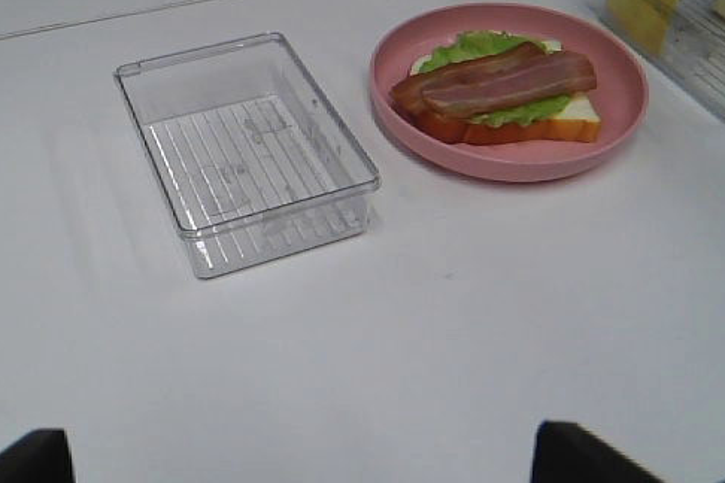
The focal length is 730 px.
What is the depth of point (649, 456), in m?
0.390
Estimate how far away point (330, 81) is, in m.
0.618
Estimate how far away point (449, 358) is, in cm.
43.2
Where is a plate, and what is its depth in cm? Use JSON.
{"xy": [619, 99], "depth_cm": 56.6}
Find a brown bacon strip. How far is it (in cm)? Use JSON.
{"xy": [560, 73], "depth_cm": 55.5}
